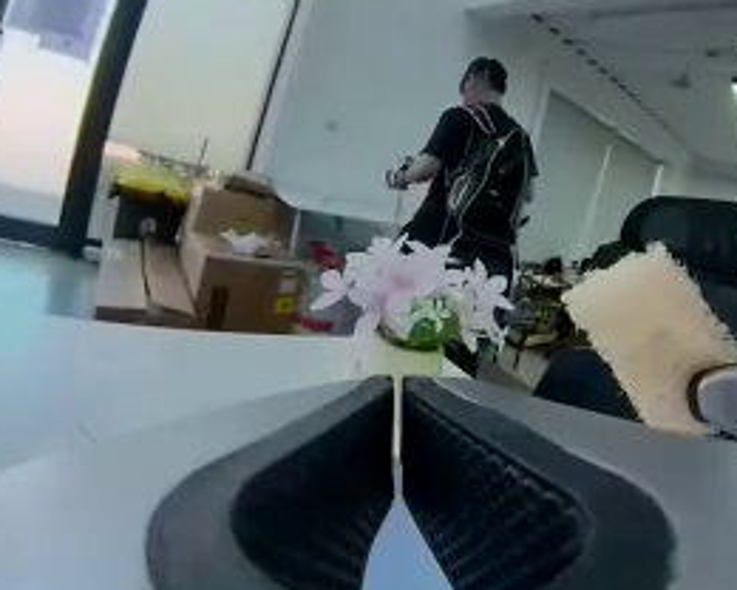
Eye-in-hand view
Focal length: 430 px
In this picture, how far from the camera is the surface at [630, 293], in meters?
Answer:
Approximately 0.182 m.
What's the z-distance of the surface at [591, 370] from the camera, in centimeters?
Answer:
Approximately 101.4 cm.
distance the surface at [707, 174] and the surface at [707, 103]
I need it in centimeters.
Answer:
Approximately 175.9 cm.
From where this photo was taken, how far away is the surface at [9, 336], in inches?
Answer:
Approximately 15.4 in.
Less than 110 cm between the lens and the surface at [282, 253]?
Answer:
No.
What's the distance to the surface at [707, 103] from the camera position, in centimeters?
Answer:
Approximately 332.2 cm.
